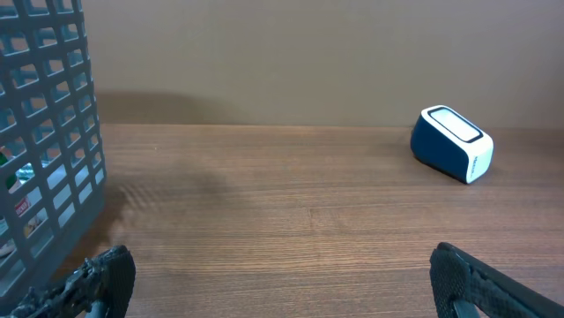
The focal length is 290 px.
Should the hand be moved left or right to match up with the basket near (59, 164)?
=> left
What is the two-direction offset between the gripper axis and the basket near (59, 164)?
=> left: 20.6 cm, down: 4.7 cm
